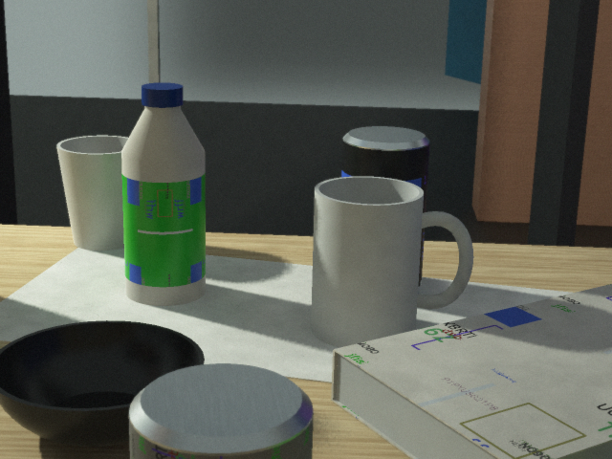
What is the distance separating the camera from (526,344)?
2.137 ft

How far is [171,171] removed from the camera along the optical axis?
2.494 ft

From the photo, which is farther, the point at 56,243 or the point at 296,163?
the point at 296,163

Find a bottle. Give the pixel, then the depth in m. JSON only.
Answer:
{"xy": [163, 203], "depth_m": 0.766}

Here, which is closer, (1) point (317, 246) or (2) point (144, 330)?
(2) point (144, 330)

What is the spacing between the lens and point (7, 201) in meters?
1.94

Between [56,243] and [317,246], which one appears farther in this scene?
[56,243]

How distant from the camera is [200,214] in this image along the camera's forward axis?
31.01 inches

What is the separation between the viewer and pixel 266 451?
14.05 inches

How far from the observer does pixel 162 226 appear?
2.529 ft

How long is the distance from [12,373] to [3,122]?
1364 mm

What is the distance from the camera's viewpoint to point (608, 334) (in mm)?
670

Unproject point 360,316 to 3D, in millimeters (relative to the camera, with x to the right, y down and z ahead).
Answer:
(37, 59, 713)

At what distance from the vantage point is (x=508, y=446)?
0.53m

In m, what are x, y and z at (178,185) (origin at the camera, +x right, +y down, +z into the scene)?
(-0.092, -0.032, 0.765)

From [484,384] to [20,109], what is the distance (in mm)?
4686

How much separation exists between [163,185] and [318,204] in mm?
122

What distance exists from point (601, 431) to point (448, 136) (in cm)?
417.7

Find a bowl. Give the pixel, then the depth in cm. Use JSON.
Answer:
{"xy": [87, 377], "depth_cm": 65.0}
